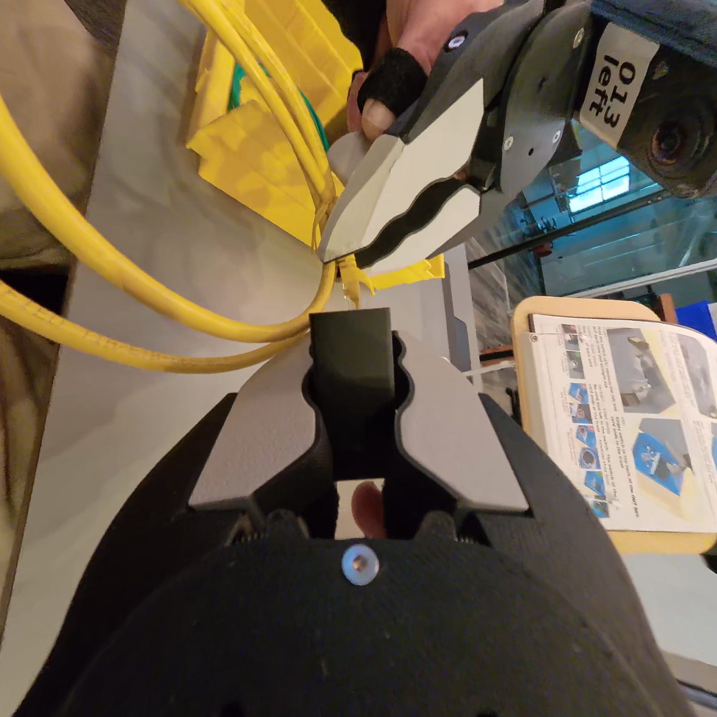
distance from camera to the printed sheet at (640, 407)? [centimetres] 42cm.
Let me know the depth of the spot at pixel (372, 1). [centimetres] 16cm.
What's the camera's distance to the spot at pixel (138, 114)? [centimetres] 24cm.
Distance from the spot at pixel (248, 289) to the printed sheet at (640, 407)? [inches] 21in.
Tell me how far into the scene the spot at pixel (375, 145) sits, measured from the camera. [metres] 0.12m.
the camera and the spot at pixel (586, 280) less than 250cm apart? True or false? False.
